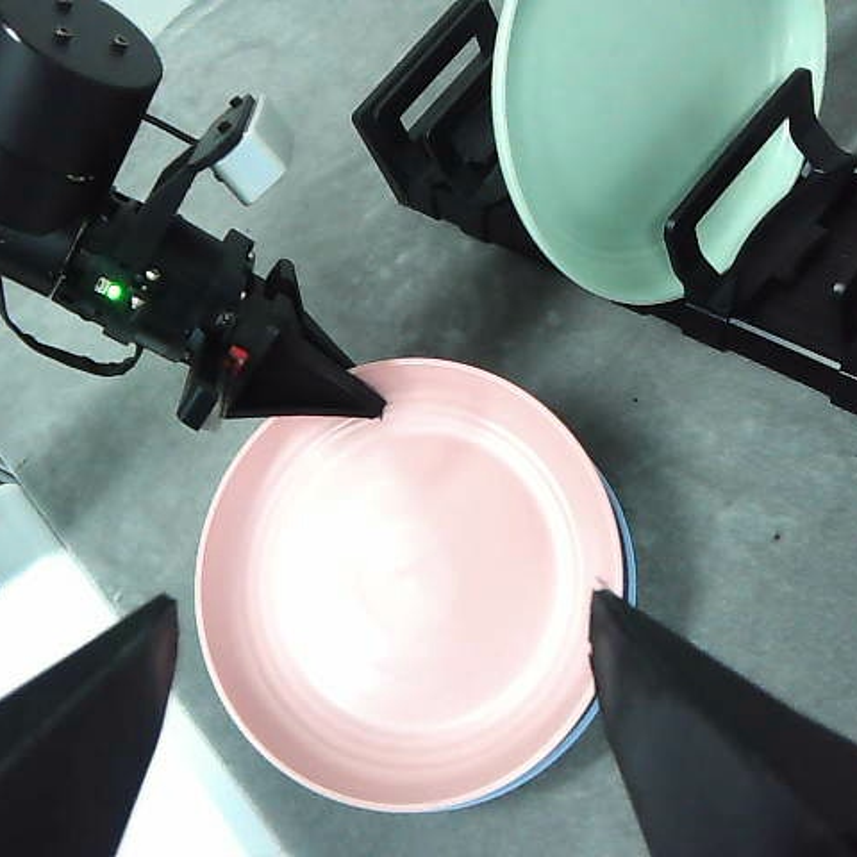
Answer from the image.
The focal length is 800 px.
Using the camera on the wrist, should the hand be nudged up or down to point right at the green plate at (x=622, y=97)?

up

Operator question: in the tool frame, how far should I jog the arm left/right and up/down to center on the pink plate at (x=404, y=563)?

right by 0.012 meters and down by 0.140 meters

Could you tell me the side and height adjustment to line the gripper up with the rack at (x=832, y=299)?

right by 0.182 meters and up by 0.002 meters

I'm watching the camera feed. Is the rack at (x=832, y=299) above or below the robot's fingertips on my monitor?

above

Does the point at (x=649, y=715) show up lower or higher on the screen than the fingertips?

lower

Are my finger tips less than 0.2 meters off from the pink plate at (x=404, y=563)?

no

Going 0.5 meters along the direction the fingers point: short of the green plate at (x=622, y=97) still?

no

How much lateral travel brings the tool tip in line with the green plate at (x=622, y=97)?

right by 0.113 meters

